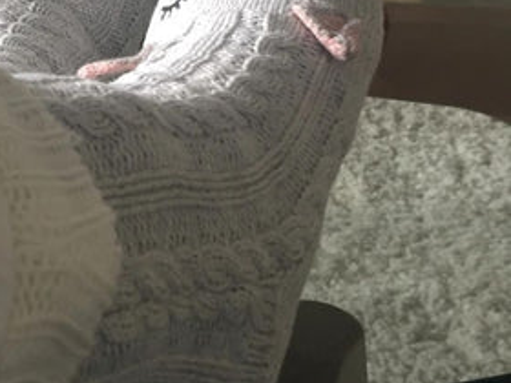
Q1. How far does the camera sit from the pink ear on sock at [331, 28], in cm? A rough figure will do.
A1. Around 63cm.

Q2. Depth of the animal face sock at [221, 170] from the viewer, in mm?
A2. Around 540mm.

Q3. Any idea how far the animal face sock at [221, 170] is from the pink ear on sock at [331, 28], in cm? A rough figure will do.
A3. Around 12cm.

